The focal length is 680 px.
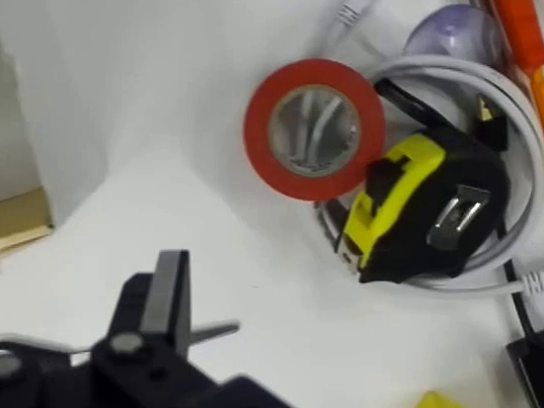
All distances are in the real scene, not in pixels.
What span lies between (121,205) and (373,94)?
141 millimetres

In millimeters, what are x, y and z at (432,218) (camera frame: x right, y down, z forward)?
(73, 7, 313)

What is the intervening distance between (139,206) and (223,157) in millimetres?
52

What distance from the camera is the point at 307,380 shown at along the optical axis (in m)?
0.380

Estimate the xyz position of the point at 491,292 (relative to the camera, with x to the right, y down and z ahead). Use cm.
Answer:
(11.6, 4.7, 36.5)

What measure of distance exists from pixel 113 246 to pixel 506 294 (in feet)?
0.701

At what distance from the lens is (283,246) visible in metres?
0.360

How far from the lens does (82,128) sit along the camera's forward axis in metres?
0.333

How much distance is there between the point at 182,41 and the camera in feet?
1.088

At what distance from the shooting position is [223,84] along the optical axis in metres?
0.338

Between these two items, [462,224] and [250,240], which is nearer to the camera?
[462,224]

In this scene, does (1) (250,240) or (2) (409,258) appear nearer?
(2) (409,258)

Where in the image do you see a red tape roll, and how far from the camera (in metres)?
(263, 142), 0.317 metres

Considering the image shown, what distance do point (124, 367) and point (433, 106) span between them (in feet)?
0.883

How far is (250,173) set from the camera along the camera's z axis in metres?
0.350

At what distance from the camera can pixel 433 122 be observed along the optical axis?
33.1 cm

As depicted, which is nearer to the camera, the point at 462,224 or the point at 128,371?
the point at 128,371

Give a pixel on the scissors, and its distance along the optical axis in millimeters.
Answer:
(213,334), 371 millimeters

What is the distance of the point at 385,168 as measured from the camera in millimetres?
309
